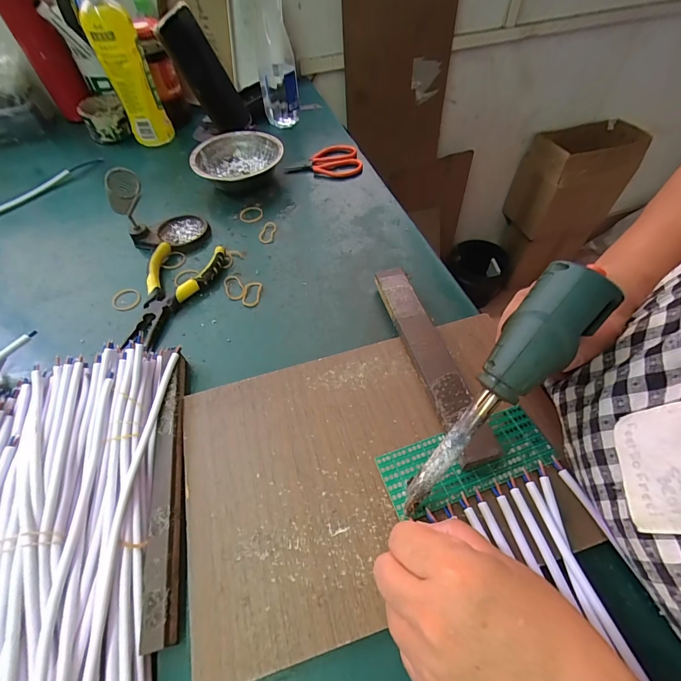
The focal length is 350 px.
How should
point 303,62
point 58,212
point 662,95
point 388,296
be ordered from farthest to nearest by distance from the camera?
point 662,95
point 303,62
point 58,212
point 388,296

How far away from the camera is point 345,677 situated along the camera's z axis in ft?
0.685

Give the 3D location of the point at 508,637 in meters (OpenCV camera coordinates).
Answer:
(0.073, 0.128, 0.153)

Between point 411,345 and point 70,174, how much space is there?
57.2 centimetres

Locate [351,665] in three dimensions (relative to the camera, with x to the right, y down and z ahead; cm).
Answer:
(0.7, 19.5, 21.1)

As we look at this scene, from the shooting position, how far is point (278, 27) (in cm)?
48.7

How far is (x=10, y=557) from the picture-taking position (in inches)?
8.23

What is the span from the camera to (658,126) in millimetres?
963

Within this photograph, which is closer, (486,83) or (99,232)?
(99,232)

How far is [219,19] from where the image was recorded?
585mm

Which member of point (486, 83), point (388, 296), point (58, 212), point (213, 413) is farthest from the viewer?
point (486, 83)

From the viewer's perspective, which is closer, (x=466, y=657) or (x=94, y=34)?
(x=466, y=657)

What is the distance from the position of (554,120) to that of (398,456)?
1.004 meters

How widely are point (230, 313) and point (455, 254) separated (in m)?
0.945

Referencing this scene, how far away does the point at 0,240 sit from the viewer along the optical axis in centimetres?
45.5

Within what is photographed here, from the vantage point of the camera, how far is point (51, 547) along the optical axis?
22.0 cm

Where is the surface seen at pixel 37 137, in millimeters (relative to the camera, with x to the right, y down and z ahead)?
(-517, -346, 602)

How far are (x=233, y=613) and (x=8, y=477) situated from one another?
18.0cm

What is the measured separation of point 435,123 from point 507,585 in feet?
2.847

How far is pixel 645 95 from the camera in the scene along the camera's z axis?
0.872 m

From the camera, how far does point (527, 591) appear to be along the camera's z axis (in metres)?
0.166

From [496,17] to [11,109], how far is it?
0.837 m

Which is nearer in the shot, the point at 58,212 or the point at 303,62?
the point at 58,212
